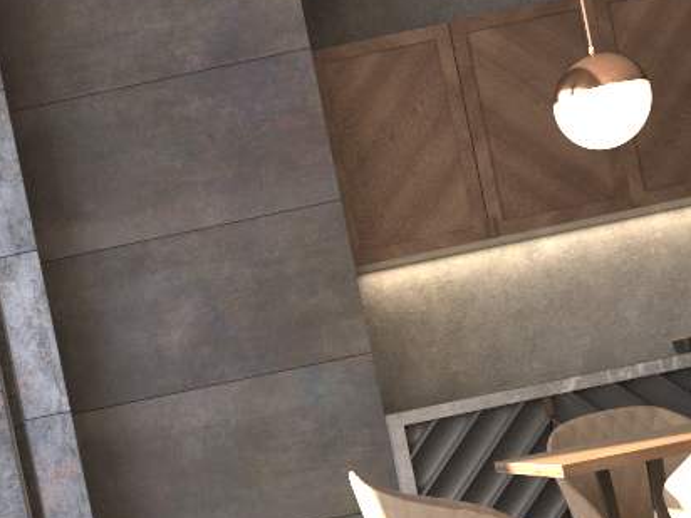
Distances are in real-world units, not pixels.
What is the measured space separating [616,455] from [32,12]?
3315 millimetres

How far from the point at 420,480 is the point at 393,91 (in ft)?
5.08

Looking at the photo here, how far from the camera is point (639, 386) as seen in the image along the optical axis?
581 cm

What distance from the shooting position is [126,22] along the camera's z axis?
587 centimetres

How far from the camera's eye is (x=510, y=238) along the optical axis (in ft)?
20.4

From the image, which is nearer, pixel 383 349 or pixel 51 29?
pixel 51 29

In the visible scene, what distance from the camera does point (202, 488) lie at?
567 centimetres

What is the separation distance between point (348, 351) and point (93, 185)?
1178 millimetres

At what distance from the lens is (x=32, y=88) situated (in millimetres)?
5799

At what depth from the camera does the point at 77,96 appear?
5.81 m

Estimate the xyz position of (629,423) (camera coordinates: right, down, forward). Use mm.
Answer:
(870, 511, 4678)

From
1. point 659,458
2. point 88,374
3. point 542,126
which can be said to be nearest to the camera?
point 659,458

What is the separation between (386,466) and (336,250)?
0.86m

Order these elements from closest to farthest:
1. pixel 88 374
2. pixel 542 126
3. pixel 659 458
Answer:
pixel 659 458 < pixel 88 374 < pixel 542 126

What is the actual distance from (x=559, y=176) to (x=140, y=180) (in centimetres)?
165

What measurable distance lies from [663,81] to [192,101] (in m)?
1.86

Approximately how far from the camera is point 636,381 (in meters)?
5.81

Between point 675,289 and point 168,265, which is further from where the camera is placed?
point 675,289

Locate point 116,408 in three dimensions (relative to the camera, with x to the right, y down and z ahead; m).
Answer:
(-0.88, 0.57, 5.67)

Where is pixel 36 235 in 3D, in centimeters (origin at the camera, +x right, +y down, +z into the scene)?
(-120, -10, 573)

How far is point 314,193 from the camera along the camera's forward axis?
230 inches

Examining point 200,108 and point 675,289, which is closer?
point 200,108

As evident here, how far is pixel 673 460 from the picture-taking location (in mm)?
4631
